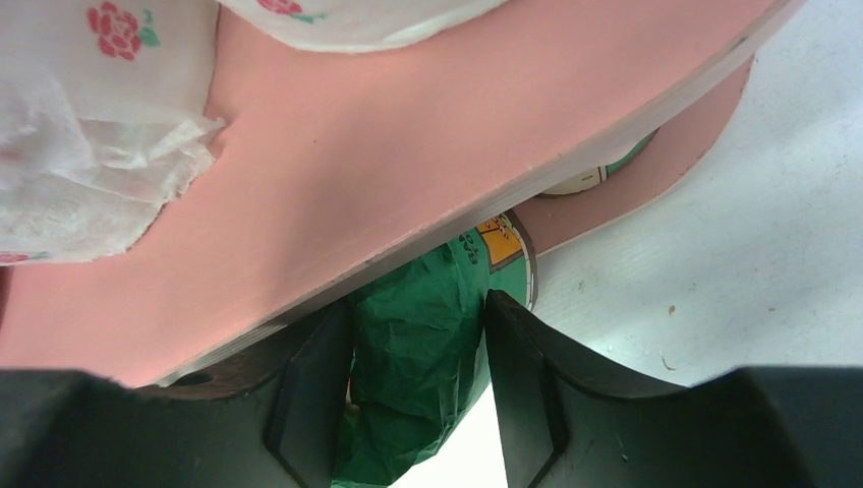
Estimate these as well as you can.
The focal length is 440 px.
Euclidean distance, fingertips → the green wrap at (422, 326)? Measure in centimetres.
3.0cm
